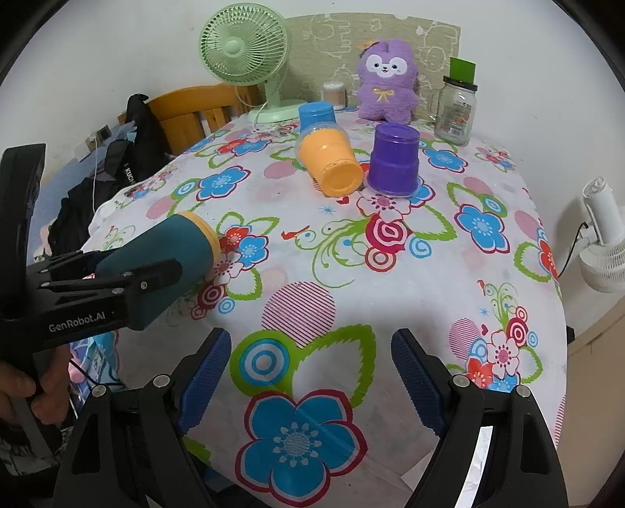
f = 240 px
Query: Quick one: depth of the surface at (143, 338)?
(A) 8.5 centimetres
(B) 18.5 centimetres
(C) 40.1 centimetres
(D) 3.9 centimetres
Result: B
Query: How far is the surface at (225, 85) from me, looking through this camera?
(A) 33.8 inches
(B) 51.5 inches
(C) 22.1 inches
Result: C
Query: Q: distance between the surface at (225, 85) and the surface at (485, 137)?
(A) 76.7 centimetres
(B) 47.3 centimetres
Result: A
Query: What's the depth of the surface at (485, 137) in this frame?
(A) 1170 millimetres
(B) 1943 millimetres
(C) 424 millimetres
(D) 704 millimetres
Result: C
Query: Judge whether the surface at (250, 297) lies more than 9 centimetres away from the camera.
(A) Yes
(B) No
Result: A
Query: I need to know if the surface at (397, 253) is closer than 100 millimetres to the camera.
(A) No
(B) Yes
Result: A
